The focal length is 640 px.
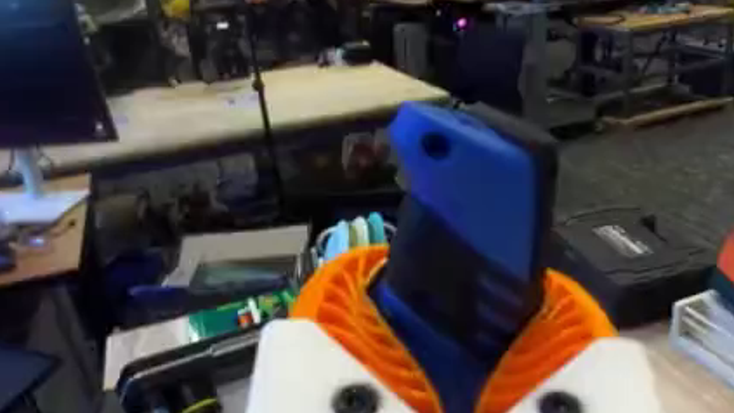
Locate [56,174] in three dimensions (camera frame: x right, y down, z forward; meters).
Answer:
(-0.834, -0.084, 1.849)

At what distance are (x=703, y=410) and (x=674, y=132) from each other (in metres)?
4.212

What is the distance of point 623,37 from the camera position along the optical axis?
4282mm

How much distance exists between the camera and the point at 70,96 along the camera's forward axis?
1.469 meters

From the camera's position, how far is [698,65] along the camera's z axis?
179.33 inches

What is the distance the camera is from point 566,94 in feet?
15.907

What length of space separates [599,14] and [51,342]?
425.9 cm

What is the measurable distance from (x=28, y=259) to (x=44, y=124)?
12.87 inches

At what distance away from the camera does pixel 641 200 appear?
3.271 m

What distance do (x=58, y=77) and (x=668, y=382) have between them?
1338mm

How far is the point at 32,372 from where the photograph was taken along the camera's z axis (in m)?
0.773

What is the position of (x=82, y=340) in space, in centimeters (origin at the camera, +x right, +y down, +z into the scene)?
(-59.0, 28.4, 140.2)

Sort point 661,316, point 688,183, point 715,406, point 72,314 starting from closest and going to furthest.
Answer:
point 715,406, point 661,316, point 72,314, point 688,183

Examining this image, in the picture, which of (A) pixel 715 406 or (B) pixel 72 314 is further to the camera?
(B) pixel 72 314

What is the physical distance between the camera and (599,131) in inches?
174.29

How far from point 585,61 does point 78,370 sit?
4159 mm

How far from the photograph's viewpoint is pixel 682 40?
15.113 ft

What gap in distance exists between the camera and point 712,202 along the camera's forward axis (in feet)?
10.402

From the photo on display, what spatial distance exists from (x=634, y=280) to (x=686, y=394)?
168 millimetres

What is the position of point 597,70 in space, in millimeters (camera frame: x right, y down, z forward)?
(1685, -1000, 4526)

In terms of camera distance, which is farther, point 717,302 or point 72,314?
point 72,314

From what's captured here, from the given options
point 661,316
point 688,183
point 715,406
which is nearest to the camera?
point 715,406
